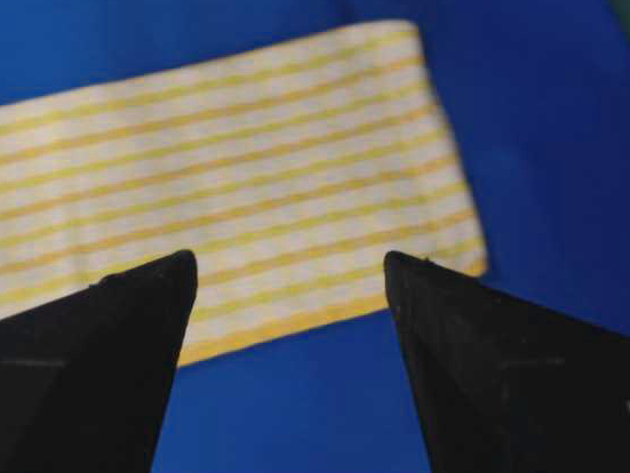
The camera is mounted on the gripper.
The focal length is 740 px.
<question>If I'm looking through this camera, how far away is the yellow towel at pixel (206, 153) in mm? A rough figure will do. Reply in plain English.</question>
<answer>Roughly 339 millimeters from the viewpoint.</answer>
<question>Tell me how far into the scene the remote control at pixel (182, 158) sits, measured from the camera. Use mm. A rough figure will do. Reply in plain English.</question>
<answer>I can't tell, because I don't see any remote control.</answer>
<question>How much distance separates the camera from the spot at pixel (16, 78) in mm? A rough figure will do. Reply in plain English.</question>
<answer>Somewhere near 354 millimeters.</answer>
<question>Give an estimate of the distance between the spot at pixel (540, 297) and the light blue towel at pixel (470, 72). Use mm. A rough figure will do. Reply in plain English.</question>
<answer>This image doesn't seem to have a light blue towel in it.</answer>
